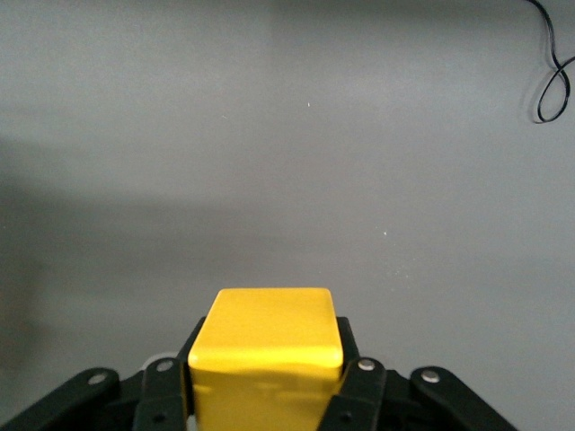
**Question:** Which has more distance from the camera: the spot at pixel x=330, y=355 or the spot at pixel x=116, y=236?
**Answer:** the spot at pixel x=116, y=236

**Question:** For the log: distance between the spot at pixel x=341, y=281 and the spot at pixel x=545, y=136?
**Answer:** 376 millimetres

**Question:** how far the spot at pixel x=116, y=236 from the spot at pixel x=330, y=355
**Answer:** 570 millimetres

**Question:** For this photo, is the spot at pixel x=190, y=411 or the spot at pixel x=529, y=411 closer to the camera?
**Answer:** the spot at pixel x=190, y=411

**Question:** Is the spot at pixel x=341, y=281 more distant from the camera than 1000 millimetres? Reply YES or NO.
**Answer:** NO

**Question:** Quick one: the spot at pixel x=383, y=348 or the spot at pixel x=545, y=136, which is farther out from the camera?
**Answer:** the spot at pixel x=383, y=348

